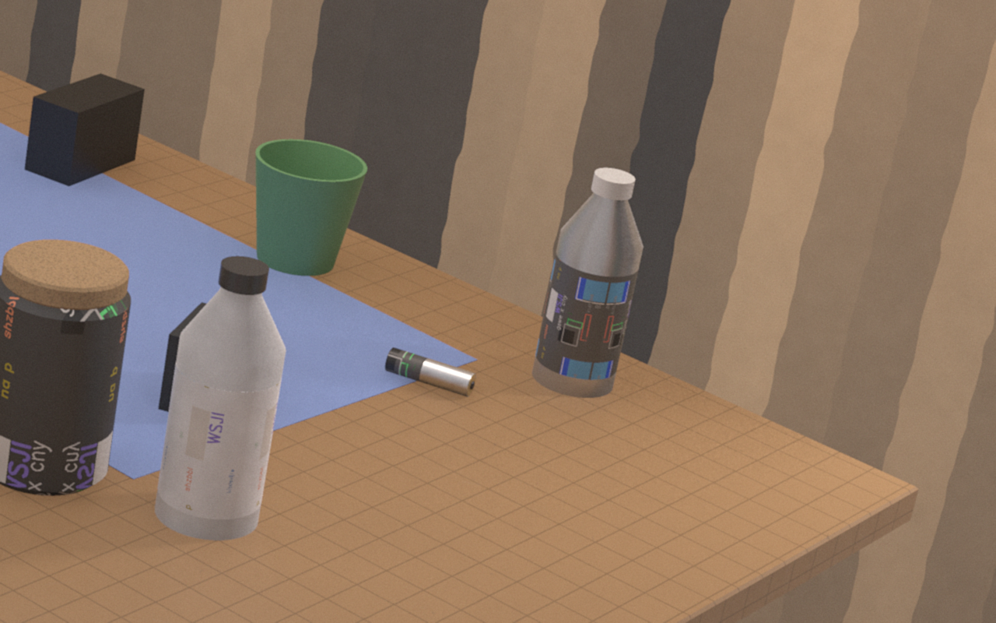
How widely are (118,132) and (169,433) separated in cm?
60.5

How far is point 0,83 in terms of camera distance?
2.435 m

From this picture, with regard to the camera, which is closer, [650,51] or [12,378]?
[12,378]

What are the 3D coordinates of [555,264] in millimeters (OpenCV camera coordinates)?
(42, -35, 2025)

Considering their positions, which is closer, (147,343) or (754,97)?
(147,343)

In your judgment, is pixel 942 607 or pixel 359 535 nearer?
pixel 359 535

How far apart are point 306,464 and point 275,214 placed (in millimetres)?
330

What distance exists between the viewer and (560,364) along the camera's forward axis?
2.032 m

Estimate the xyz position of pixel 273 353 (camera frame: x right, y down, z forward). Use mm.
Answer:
(-139, 26, 1706)

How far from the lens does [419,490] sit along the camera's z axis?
1.853 meters

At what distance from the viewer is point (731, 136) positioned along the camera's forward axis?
2.321m

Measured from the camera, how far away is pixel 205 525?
173.3 centimetres

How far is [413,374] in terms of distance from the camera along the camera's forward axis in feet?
6.576

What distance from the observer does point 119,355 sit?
68.47 inches

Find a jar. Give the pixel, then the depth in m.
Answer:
(60,364), 1.709 m

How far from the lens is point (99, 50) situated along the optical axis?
2732 millimetres

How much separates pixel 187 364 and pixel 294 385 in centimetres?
27.0

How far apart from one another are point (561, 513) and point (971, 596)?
55.6 cm
